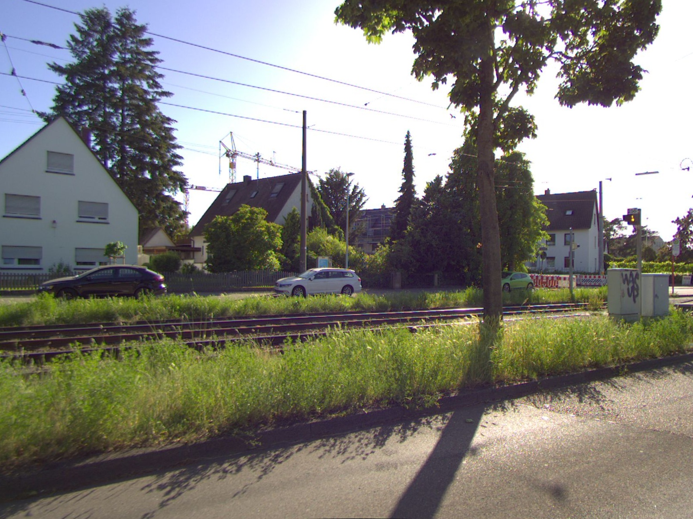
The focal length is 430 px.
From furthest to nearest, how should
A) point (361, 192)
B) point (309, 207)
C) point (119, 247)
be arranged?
point (361, 192)
point (309, 207)
point (119, 247)

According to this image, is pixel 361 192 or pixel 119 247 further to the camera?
pixel 361 192

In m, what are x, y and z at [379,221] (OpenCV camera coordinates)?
(5.16, -5.65, 65.40)

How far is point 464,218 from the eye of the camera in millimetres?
34823

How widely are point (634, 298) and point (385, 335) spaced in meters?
6.77

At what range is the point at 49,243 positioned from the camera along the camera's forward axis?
2535 centimetres

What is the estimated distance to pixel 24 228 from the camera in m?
24.7

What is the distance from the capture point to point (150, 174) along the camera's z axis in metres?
45.6

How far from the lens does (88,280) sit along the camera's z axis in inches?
680

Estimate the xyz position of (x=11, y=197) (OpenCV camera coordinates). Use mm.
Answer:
(-18609, -3301, 24481)

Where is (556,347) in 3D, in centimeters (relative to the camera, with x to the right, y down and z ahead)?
(295, 119, 588)

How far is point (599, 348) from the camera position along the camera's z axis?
6011 millimetres

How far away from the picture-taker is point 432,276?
3070 centimetres

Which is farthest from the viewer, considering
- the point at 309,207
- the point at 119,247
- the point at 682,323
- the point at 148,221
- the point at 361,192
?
the point at 361,192

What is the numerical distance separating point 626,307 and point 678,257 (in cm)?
6132

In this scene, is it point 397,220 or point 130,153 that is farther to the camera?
point 130,153

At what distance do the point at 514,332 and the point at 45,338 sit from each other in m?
8.63

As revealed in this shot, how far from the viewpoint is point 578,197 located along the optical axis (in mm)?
53176

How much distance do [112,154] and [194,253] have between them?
13.0m

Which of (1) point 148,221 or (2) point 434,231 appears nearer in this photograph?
(2) point 434,231

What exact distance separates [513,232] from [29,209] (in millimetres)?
32569

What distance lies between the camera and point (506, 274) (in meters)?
29.3

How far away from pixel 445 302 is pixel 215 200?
3410cm
